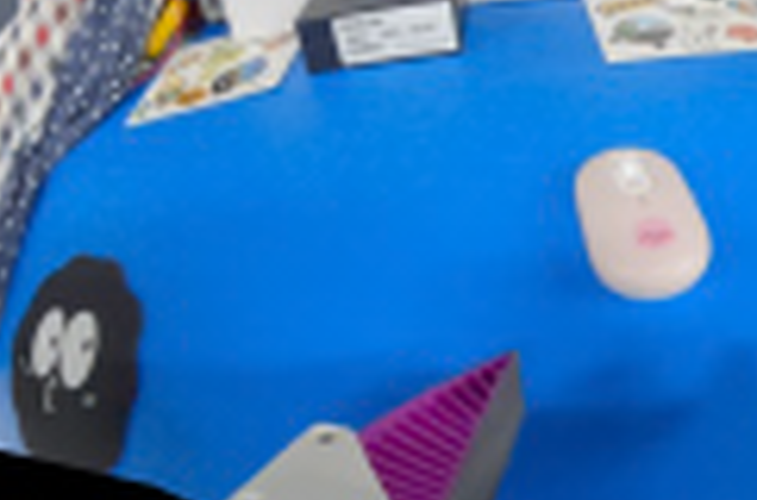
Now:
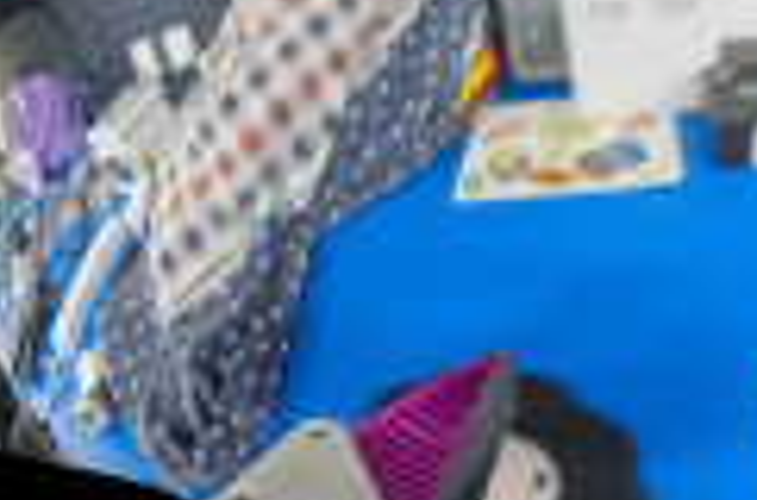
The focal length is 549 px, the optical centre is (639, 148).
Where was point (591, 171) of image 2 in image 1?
[218, 88]
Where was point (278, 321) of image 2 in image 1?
[9, 229]
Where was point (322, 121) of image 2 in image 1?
[48, 64]
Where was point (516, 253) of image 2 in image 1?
[140, 161]
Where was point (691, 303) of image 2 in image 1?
[226, 193]
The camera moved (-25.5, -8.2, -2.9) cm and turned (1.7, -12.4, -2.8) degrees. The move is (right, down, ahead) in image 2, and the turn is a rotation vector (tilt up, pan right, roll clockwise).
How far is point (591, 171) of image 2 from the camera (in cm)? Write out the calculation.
In image 1: (218, 88)
Lens distortion: too large to triangulate
Depth by eye ~ 50.5 cm
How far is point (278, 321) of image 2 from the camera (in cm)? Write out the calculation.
In image 1: (9, 229)
Lens distortion: too large to triangulate
Depth by eye ~ 35.4 cm
